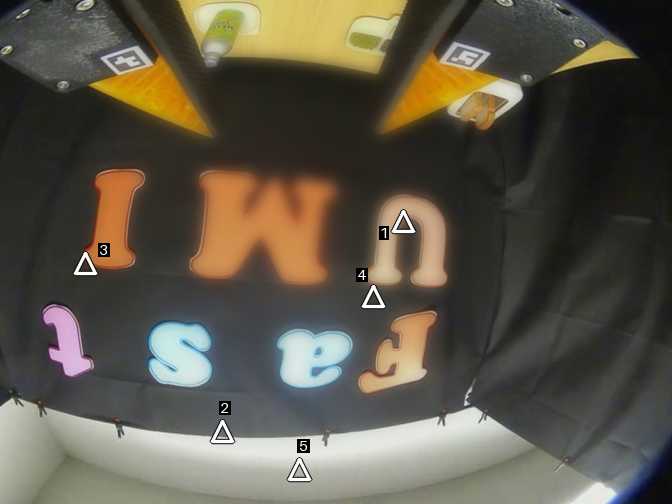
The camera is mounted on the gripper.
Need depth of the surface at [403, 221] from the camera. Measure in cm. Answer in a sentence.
I'd estimate 89 cm.
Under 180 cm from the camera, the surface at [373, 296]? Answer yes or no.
yes
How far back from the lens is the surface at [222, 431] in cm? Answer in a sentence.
The surface at [222, 431] sits about 78 cm away.
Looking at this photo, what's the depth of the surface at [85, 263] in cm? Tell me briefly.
Looks like 61 cm.
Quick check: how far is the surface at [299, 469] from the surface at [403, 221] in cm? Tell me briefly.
Around 119 cm, point to point.
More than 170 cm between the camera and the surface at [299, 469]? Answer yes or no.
no
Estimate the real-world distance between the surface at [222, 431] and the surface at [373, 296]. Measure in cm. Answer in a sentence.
I get 73 cm.
